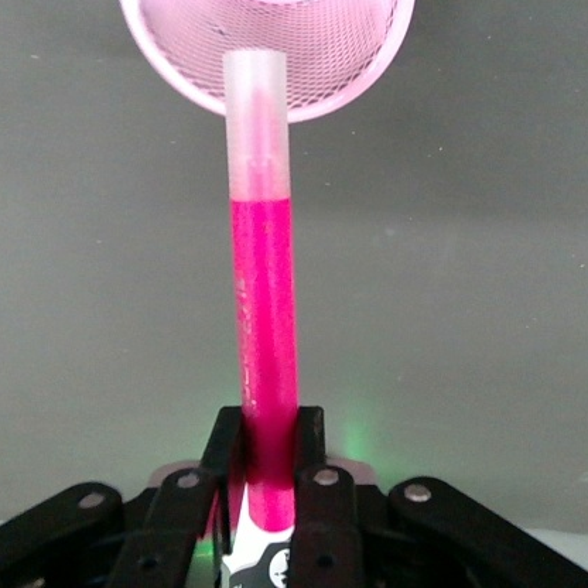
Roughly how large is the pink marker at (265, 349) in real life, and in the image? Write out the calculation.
Physical span ≈ 12.3 cm
Endpoints: (253, 49), (273, 531)
Span in the image = sqrt((273 - 253)^2 + (531 - 49)^2) = 482 px
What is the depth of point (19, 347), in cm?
46.8
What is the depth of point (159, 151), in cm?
32.5
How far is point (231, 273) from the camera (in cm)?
40.2
